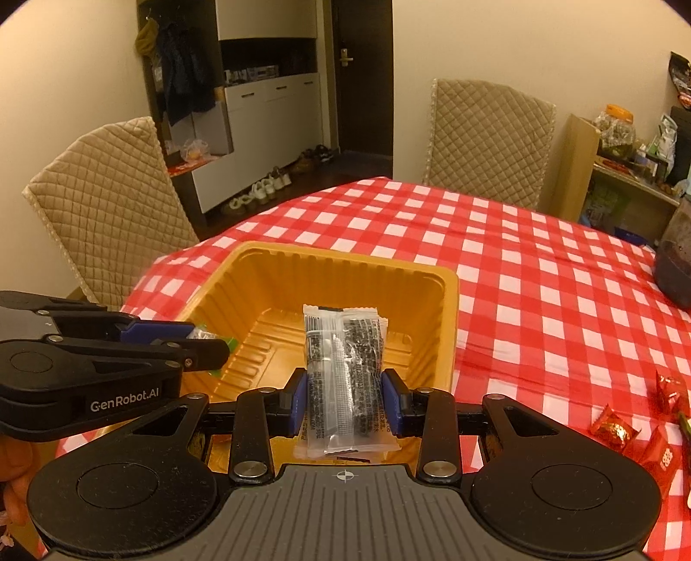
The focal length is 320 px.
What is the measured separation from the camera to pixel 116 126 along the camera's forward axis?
1.992 ft

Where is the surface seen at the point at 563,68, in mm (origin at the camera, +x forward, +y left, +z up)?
(750, -805, 848)

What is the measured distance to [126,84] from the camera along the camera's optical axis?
132.8cm

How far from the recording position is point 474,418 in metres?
0.08

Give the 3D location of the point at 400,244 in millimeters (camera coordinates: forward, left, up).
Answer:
(416, -72, 70)

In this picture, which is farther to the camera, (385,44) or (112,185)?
(385,44)

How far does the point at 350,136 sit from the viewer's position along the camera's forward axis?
2971 millimetres

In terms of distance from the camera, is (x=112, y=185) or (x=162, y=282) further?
(x=112, y=185)

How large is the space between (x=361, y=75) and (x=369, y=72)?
0.09 metres

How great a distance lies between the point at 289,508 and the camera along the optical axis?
4.6 centimetres

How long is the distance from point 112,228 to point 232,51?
1888 millimetres

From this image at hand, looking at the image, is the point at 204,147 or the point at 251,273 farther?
the point at 204,147

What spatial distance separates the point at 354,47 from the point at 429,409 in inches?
128.56

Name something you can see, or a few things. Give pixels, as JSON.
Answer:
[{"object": "clear snack packet", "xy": [343, 371]}]

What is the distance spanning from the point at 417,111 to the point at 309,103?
182.2 centimetres

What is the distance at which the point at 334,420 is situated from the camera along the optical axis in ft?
0.41

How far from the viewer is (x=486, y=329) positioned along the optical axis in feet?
0.98

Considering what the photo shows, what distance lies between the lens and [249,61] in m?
1.91
